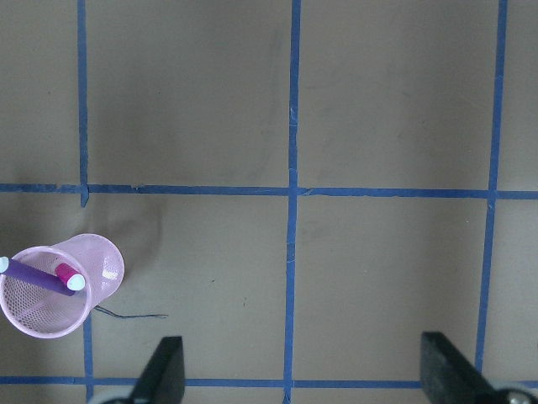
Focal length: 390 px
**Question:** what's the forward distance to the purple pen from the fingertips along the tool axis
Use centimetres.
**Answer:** 17.4 cm

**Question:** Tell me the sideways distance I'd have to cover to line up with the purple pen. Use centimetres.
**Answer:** left: 23.6 cm

